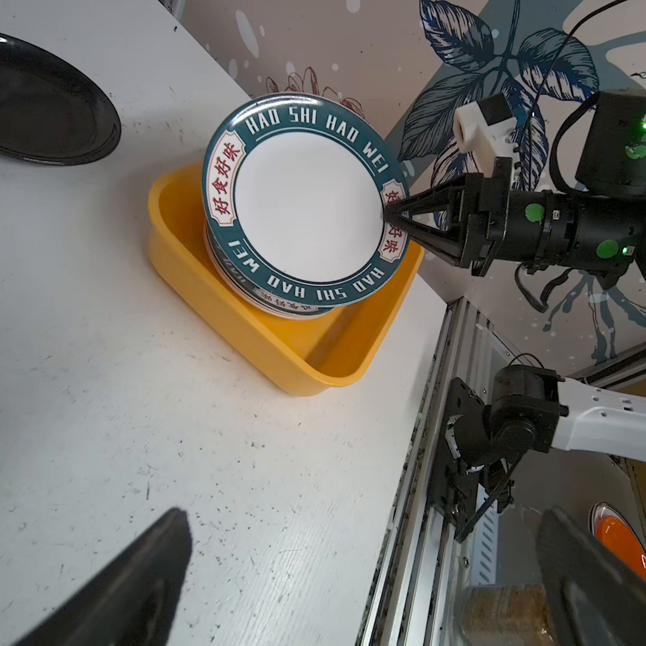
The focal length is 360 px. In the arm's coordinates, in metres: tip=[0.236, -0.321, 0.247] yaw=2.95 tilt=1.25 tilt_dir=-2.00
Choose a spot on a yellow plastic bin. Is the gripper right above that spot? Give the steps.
Yellow plastic bin: at (316, 351)
Going straight down, the gripper lands at: (150, 603)
Gap right in the image ≈ 0.104 m
Gap up in the image ≈ 0.228 m
Image right, in the arm's axes = (cos(yaw), sin(yaw)) = (cos(2.95), sin(2.95)) = (-0.982, 0.190)
Image up, in the arm's axes = (-sin(yaw), cos(yaw)) = (-0.190, -0.982)
Move = gap right × image right + gap up × image up = 0.104 × (-0.982, 0.190) + 0.228 × (-0.190, -0.982) = (-0.145, -0.204) m
Goal = tip + move = (0.236, -0.321) + (-0.145, -0.204) = (0.091, -0.525) m
Distance to move = √((-0.145)² + (-0.204)²) = 0.250 m
Lined up (within 0.02 m)? 0.250 ≥ 0.02, so no
